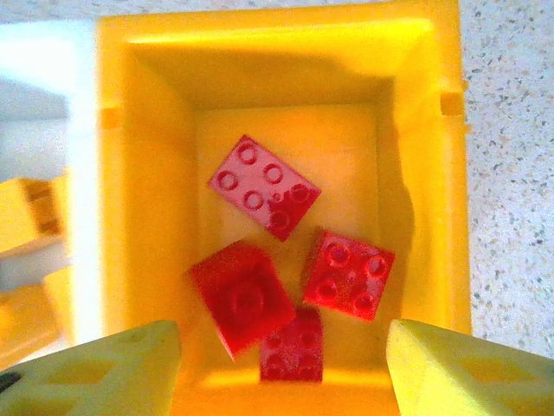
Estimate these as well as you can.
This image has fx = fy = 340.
Query: distance from the yellow rectangular plastic bin at (424, 173) to pixel (71, 94)? (Unit: centimeters) Round it. Format: JSON
Result: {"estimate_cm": 12}
Query: At what distance from the camera does pixel (407, 74) appear? (Unit: centimeters) Round it. Format: JSON
Result: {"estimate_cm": 13}
Query: What depth would a depth sensor at the camera report for the yellow rectangular plastic bin at (424, 173)? (Unit: centimeters) Round it. Format: JSON
Result: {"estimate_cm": 12}
Query: how much farther is pixel (515, 169) compared to pixel (71, 94)
(Unit: centimeters) Round it. Format: JSON
Result: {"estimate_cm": 7}
Query: So which is further, pixel (464, 62) or pixel (456, 315)? Format: JSON
Result: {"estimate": "pixel (464, 62)"}
Query: How far away does pixel (210, 246) sit from the point where this was shot? (Unit: centimeters) Round it. Format: JSON
Result: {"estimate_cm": 19}
